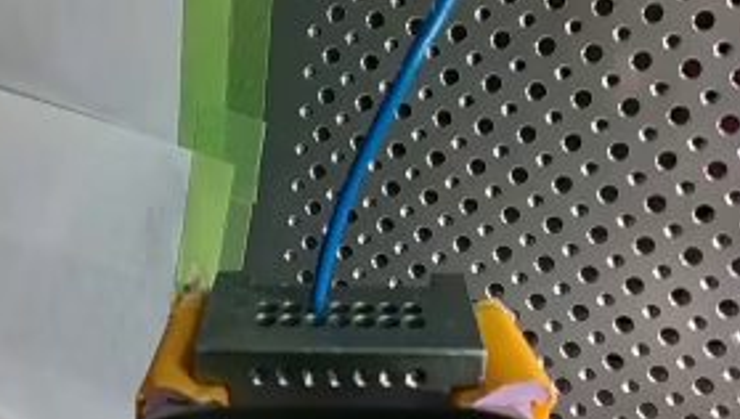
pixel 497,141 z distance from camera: 37.9 centimeters
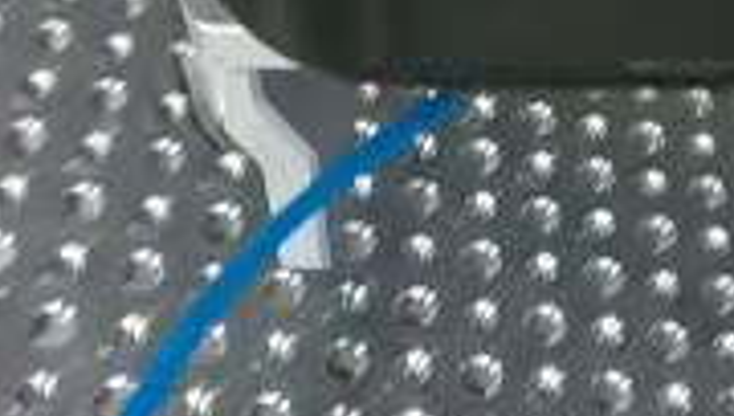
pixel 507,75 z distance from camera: 9.4 centimeters
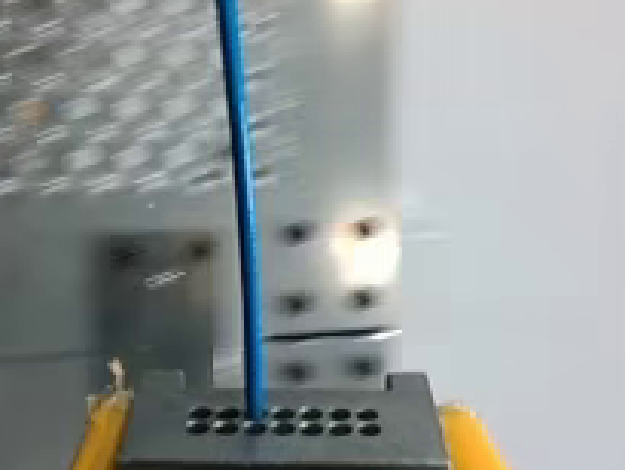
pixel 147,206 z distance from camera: 37.9 centimeters
